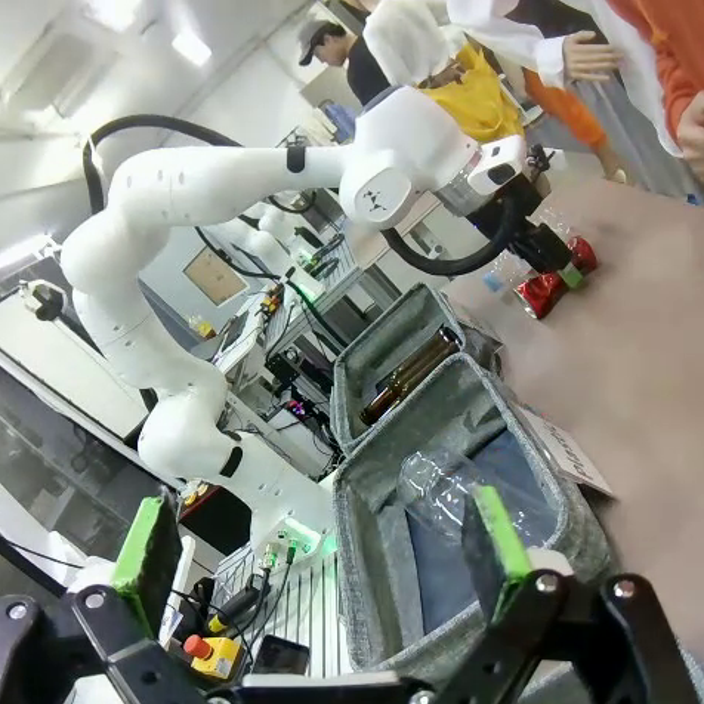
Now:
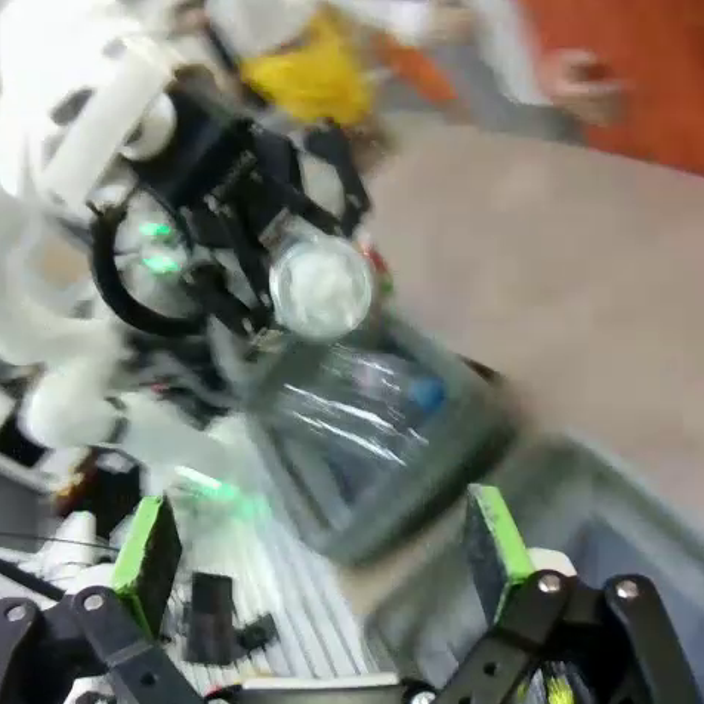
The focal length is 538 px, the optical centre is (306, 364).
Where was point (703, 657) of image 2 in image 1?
out of view
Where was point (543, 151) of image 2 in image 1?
[700, 217]
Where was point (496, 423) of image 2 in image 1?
[592, 562]
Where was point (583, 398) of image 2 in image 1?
[699, 544]
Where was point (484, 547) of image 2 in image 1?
on the gripper
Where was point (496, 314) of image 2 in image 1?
[624, 416]
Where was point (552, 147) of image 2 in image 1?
out of view
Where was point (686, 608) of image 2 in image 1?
out of view
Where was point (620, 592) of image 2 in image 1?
on the gripper
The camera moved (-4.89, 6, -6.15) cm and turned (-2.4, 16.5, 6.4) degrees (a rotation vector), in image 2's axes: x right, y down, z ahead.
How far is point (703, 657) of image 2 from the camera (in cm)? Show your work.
In image 1: out of view, so can't triangulate
Depth ~ 24.3 cm
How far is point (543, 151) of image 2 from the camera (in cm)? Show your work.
In image 1: (700, 217)
Lens distortion: too large to triangulate
Depth ~ 70.3 cm
